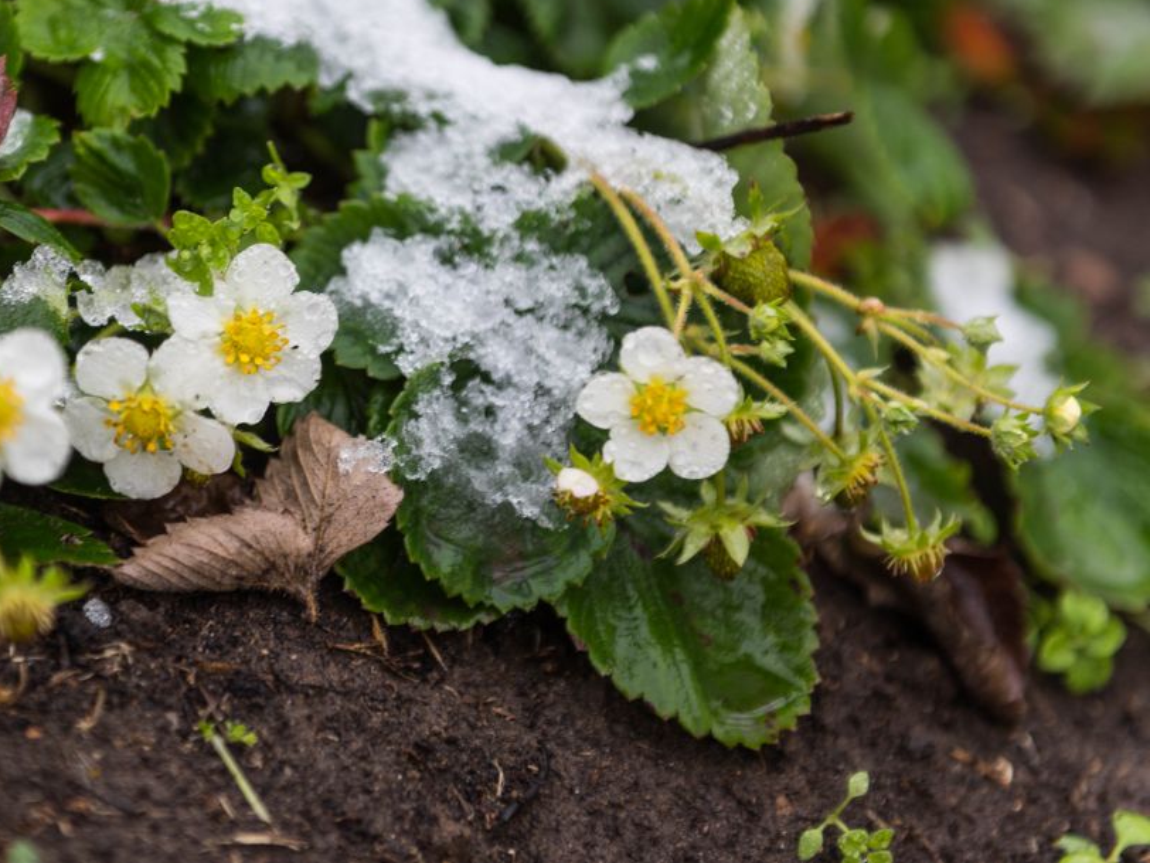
[request] Find the distance between point <428, 454> and the brown dried leaf located at <276, 523>. (in centimetres)
[reply] 2.2 cm.
[request] how far away is the small green leaflet located at <116, 31> from the camera in this shot
Options: 54.8 cm | 25.5 cm
[reply] 25.5 cm
[request] How far apart, point to point, are point <255, 678> and the small green leaflet located at <116, 31>?
Options: 11.7 cm | 8.1 cm | 5.7 cm
[reply] 8.1 cm
[request] depth from camera for the brown dried leaf located at <276, 523>
Options: 104.0 cm | 23.2 cm | 49.1 cm
[reply] 23.2 cm
[request] Can you tell how far the white strawberry flower located at <249, 336> is from the camera?
Options: 2.6 cm | 22.8 cm | 5.3 cm | 11.0 cm
[reply] 22.8 cm
[request] Which of point <36, 437> and point <367, 78> is at the greater distance from the camera?
Options: point <36, 437> | point <367, 78>
[reply] point <367, 78>
[request] The green leaf located at <701, 632> — depth?
Options: 24.8 cm | 6.0 cm | 12.2 cm
[reply] 24.8 cm
[request] Please tell me the depth of point <428, 454> as seen from the camera.
Options: 24.3 cm | 11.6 cm
[reply] 24.3 cm
